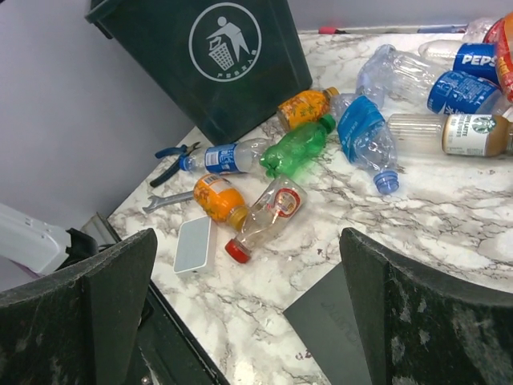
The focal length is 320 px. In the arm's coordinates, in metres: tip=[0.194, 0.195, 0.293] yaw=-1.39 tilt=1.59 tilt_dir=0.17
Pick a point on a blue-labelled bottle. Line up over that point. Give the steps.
Blue-labelled bottle: at (367, 142)
Going straight down, the gripper lands at: (368, 366)
Error right in the image ~ 0.075 m
Error up in the image ~ 0.282 m
Image right, in the arm's axes = (cos(yaw), sin(yaw)) = (cos(-1.39), sin(-1.39)) = (0.180, -0.984)
Image up, in the arm's axes = (-sin(yaw), cos(yaw)) = (0.984, 0.180)
Move = error right * image right + error up * image up = 0.075 * (0.180, -0.984) + 0.282 * (0.984, 0.180) = (0.291, -0.023) m
Target = tip + move = (0.194, 0.195) + (0.291, -0.023) = (0.485, 0.172) m
Distance to move = sqrt(0.291**2 + (-0.023)**2) = 0.292 m
Already lined up (within 0.02 m)? 0.292 >= 0.02, so no
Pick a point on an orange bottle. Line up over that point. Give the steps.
Orange bottle: at (223, 204)
Going straight down, the gripper lands at: (368, 366)
Error right in the image ~ -0.168 m
Error up in the image ~ 0.251 m
Image right, in the arm's axes = (cos(yaw), sin(yaw)) = (cos(-1.39), sin(-1.39)) = (0.180, -0.984)
Image up, in the arm's axes = (-sin(yaw), cos(yaw)) = (0.984, 0.180)
Move = error right * image right + error up * image up = -0.168 * (0.180, -0.984) + 0.251 * (0.984, 0.180) = (0.217, 0.210) m
Target = tip + move = (0.194, 0.195) + (0.217, 0.210) = (0.411, 0.405) m
Distance to move = sqrt(0.217**2 + 0.210**2) = 0.302 m
Already lined up (within 0.02 m)? 0.302 >= 0.02, so no
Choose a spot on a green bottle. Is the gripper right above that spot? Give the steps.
Green bottle: at (303, 143)
Going straight down, the gripper lands at: (368, 366)
Error right in the image ~ -0.020 m
Error up in the image ~ 0.326 m
Image right, in the arm's axes = (cos(yaw), sin(yaw)) = (cos(-1.39), sin(-1.39)) = (0.180, -0.984)
Image up, in the arm's axes = (-sin(yaw), cos(yaw)) = (0.984, 0.180)
Move = error right * image right + error up * image up = -0.020 * (0.180, -0.984) + 0.326 * (0.984, 0.180) = (0.317, 0.078) m
Target = tip + move = (0.194, 0.195) + (0.317, 0.078) = (0.511, 0.273) m
Distance to move = sqrt(0.317**2 + 0.078**2) = 0.326 m
Lined up (within 0.02 m)? 0.326 >= 0.02, so no
